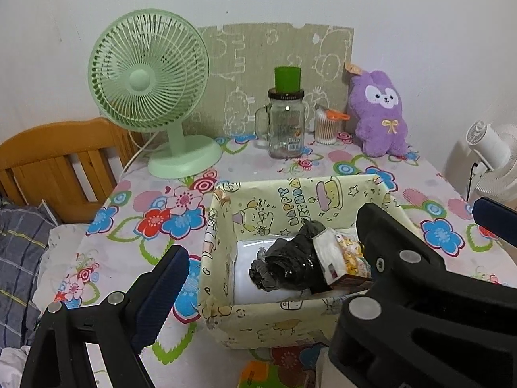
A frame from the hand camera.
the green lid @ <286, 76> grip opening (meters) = 0.048
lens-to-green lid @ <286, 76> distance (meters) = 0.427
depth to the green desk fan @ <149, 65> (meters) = 0.295
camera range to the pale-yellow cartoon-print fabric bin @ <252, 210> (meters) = 0.279
